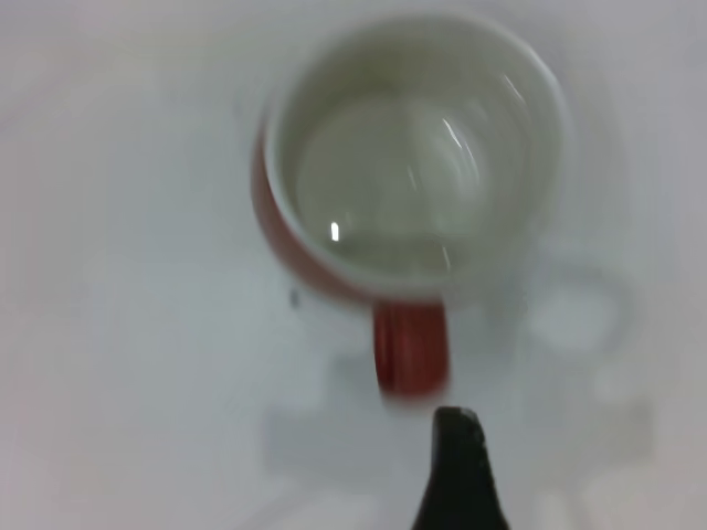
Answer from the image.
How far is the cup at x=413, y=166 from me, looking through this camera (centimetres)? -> about 25.9 cm
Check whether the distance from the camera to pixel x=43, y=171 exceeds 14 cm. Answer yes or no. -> yes
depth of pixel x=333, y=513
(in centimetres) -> about 26.5 cm
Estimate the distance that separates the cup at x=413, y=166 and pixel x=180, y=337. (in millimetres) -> about 110 mm
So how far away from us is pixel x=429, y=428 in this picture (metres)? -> about 0.265 m
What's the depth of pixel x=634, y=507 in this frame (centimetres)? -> about 27.3 cm
